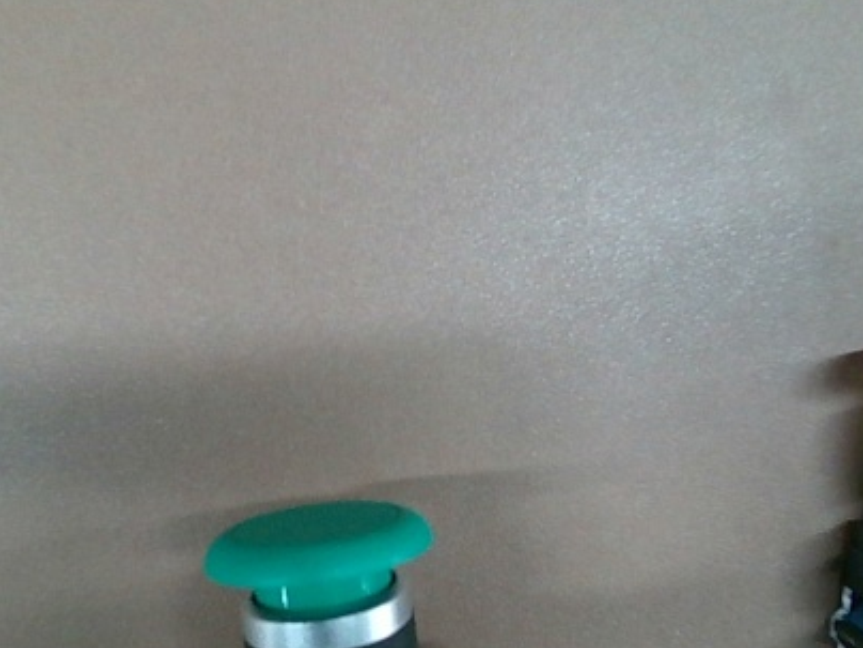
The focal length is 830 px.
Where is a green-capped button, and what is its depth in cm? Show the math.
Location: (312, 559)
Edges: (211, 576), (430, 544)
Size in the image = √((430 - 211)² + (576 - 544)²) = 221 px
Real size ≈ 3.6 cm
Distance = focal length · real size / size in the image = 830 · 3.6 / 221 = 13.5 cm
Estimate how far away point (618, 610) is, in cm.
17.9
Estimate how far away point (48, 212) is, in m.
0.17
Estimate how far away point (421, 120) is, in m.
0.17
